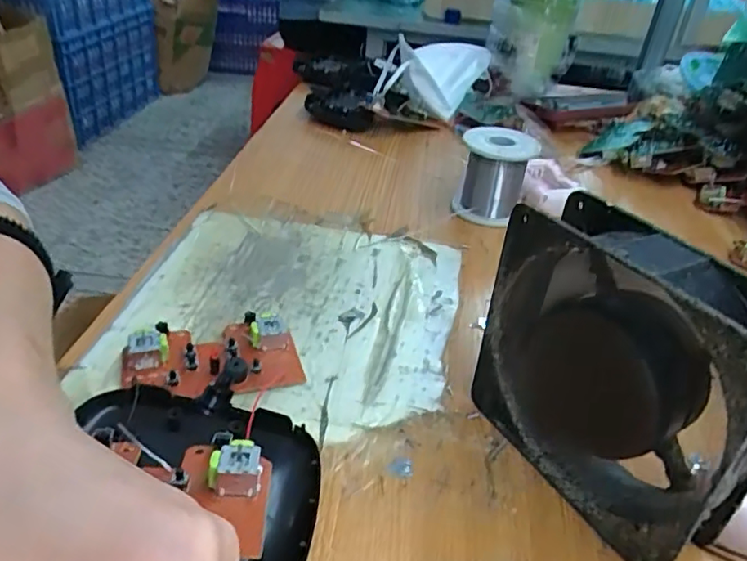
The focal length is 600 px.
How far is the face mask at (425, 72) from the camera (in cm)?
68.9
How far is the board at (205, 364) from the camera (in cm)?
32.0
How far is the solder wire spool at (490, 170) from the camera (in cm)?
49.6
